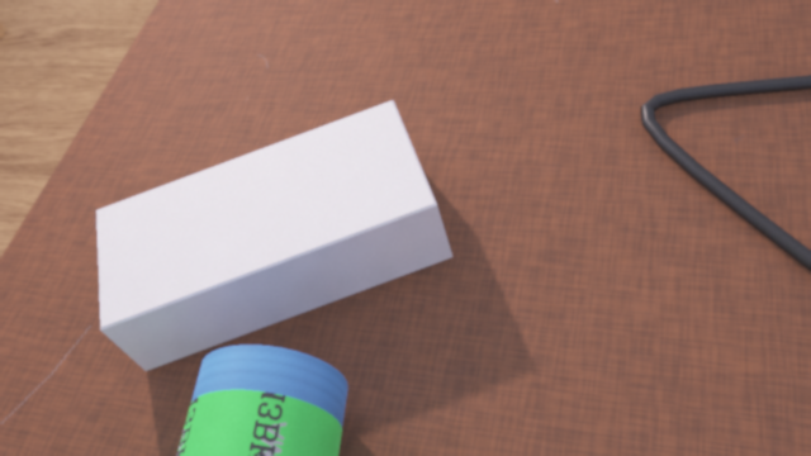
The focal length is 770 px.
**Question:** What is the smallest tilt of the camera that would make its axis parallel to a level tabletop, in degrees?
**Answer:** ~52 degrees

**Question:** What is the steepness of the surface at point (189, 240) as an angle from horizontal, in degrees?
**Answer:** ~0 degrees

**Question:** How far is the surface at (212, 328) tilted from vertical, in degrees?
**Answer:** ~0 degrees

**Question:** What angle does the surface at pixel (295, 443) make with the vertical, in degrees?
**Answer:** ~41 degrees

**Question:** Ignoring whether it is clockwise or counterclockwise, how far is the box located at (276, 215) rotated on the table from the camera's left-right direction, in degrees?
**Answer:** ~16 degrees

